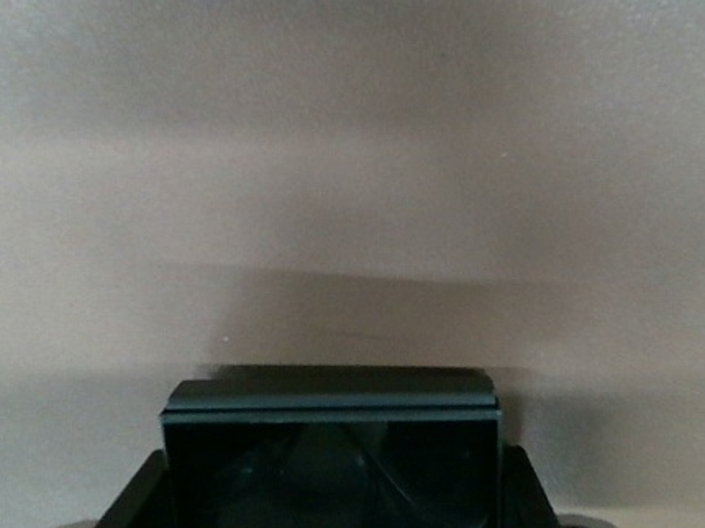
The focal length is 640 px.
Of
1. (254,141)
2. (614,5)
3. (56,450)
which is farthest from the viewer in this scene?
(56,450)

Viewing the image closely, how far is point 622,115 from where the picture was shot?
0.378ft

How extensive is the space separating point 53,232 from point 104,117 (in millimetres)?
31

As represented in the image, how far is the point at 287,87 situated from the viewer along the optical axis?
0.404 feet

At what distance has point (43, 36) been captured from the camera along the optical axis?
4.99 inches

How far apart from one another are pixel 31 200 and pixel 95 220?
15mm

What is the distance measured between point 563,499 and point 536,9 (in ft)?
0.37

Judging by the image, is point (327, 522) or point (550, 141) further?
point (327, 522)

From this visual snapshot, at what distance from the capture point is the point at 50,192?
0.462 ft

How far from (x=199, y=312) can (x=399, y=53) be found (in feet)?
0.24

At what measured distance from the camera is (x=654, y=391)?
13.8 centimetres

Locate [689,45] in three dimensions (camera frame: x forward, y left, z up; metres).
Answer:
(0.108, -0.060, 0.039)

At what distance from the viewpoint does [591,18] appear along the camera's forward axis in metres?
0.11

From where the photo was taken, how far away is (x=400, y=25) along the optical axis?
4.55 inches

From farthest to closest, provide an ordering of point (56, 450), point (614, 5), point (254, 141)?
point (56, 450)
point (254, 141)
point (614, 5)

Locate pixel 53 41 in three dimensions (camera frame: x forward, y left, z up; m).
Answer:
(0.127, 0.060, 0.044)

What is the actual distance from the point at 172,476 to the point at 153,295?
4.0 cm

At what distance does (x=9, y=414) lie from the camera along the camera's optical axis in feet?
0.56

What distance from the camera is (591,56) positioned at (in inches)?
4.40

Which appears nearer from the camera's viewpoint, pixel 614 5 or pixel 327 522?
pixel 614 5

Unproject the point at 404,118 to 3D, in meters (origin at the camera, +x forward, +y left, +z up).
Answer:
(0.122, -0.010, 0.028)

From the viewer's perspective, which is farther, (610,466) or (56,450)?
(56,450)

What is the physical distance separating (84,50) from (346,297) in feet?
0.24
